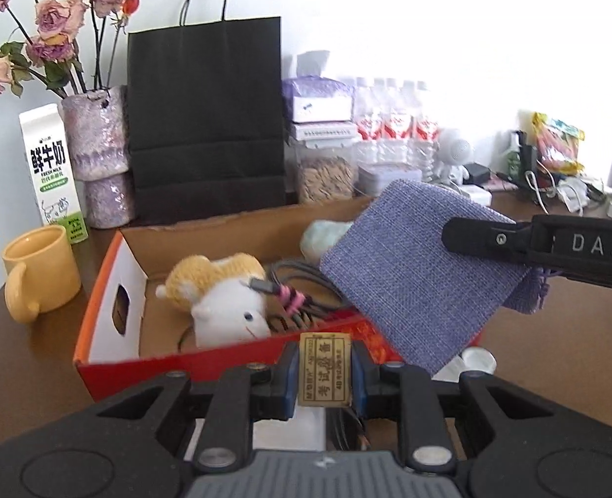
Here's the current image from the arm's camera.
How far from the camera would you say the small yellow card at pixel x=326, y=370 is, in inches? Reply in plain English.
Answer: The range from the camera to the small yellow card at pixel x=326, y=370 is 4.7 in.
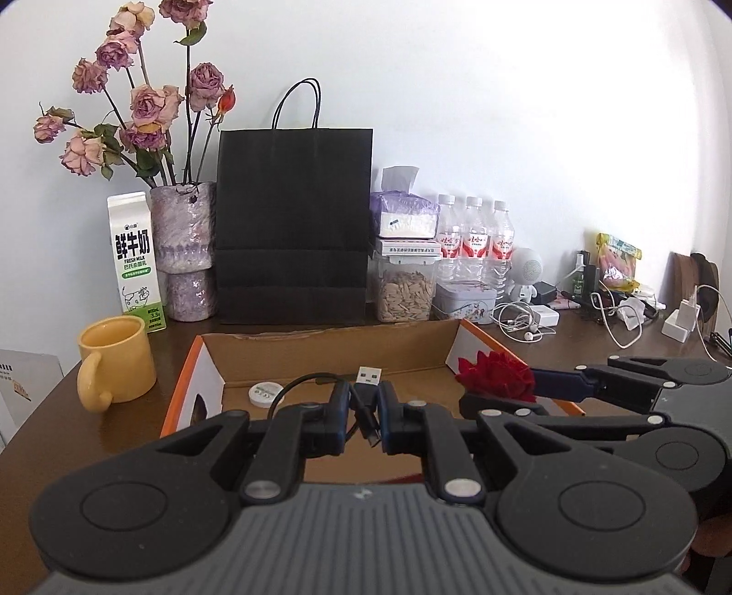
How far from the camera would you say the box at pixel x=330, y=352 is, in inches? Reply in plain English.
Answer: The range from the camera to the box at pixel x=330, y=352 is 15.6 in.
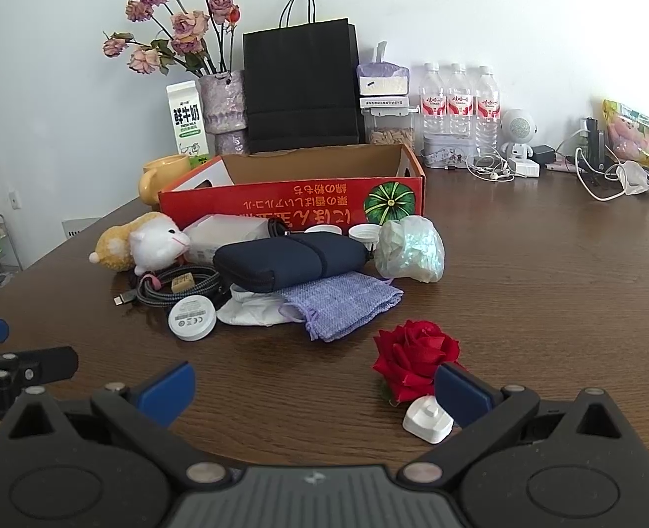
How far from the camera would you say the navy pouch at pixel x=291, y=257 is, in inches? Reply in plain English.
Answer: The range from the camera to the navy pouch at pixel x=291, y=257 is 11.3 in.
